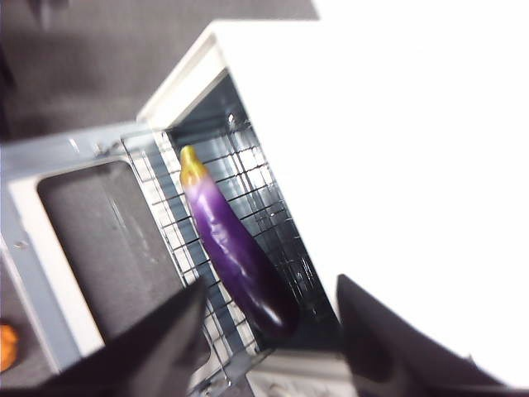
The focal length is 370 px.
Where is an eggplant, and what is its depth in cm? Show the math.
Pixel: (235, 247)
Edge pixels: (180, 175), (288, 334)
Apparent size = sqrt((288 - 180)**2 + (334 - 175)**2) = 192 px
Real size ~ 17.8 cm
Distance from the camera = focal length * real size / apparent size = 370 * 17.8 / 192 = 34.3 cm
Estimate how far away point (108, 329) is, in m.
0.363
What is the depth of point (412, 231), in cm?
36.0
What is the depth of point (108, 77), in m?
0.429
